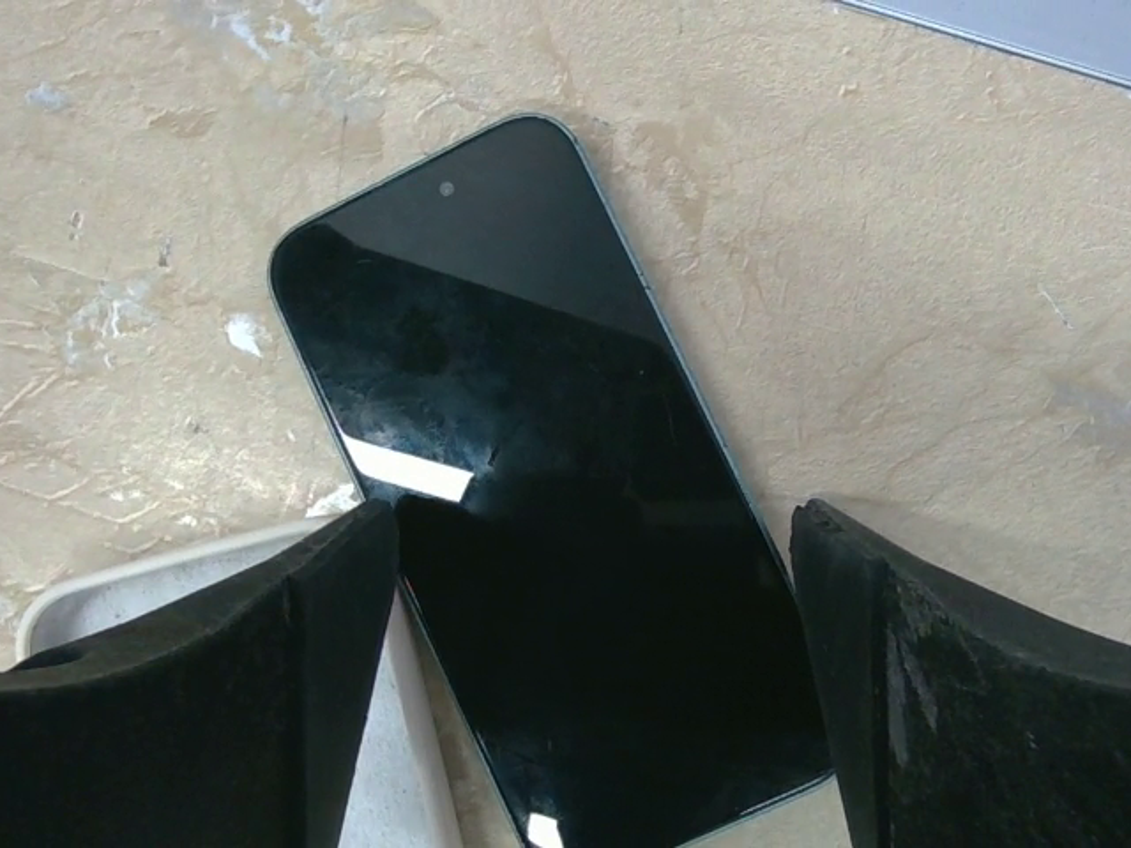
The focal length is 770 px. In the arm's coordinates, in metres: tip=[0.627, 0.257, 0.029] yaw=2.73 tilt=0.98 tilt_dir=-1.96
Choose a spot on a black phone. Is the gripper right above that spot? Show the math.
Black phone: pixel (545, 442)
Where the gripper would land: (594, 514)
Error right in the picture ≈ -0.010 m
Error up in the picture ≈ 0.014 m
Picture right, in the arm's axes = (cos(yaw), sin(yaw)) = (cos(2.73), sin(2.73)) = (-0.916, 0.400)
Picture up, in the arm's axes = (-sin(yaw), cos(yaw)) = (-0.400, -0.916)
Move = error right × picture right + error up × picture up = -0.010 × (-0.916, 0.400) + 0.014 × (-0.400, -0.916) = (0.004, -0.017) m
Target = tip + move = (0.627, 0.257) + (0.004, -0.017) = (0.631, 0.240) m
Distance to move = √(0.004² + (-0.017)²) = 0.017 m
Lined up (within 0.02 m)? 0.017 < 0.02, so yes
